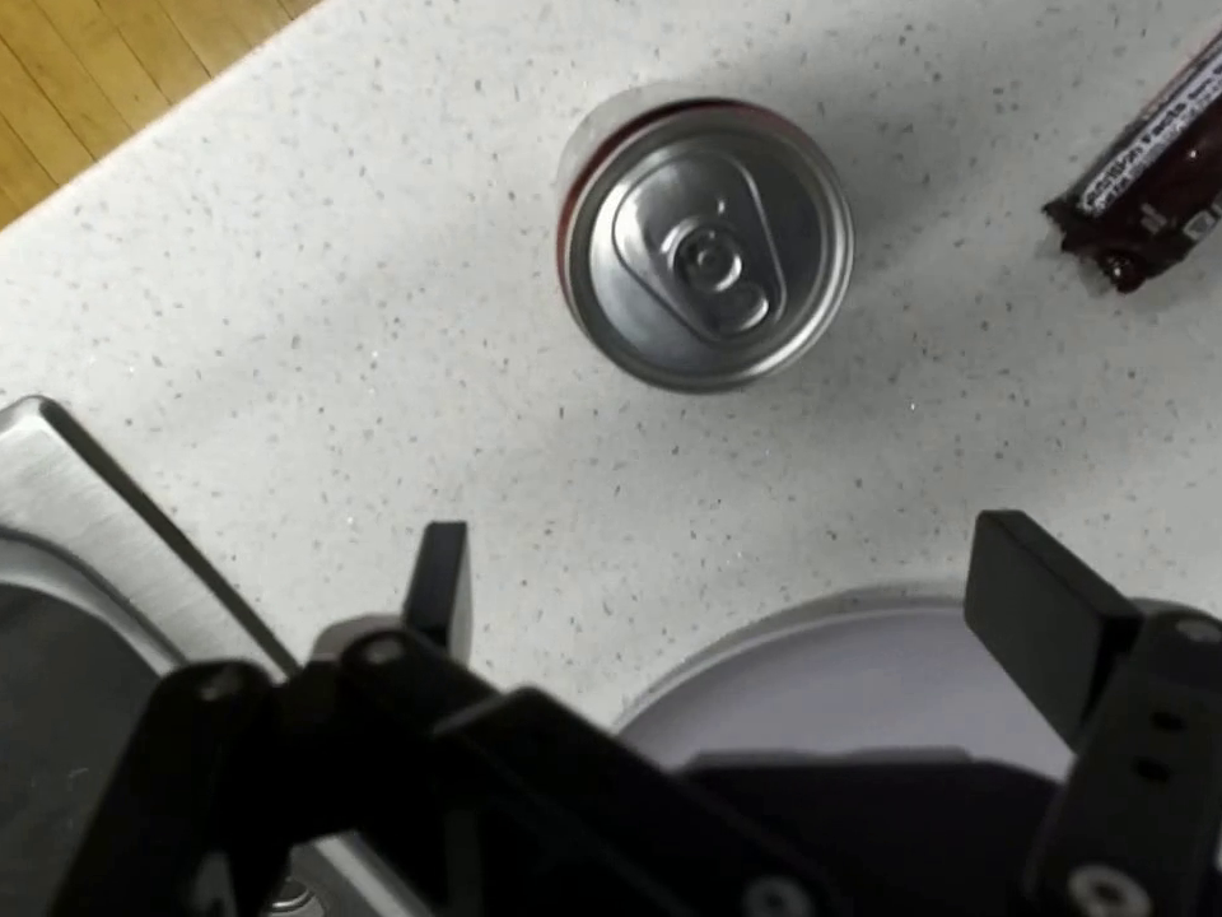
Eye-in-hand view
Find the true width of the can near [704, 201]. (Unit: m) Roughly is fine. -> 0.06
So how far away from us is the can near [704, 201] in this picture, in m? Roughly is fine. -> 0.17
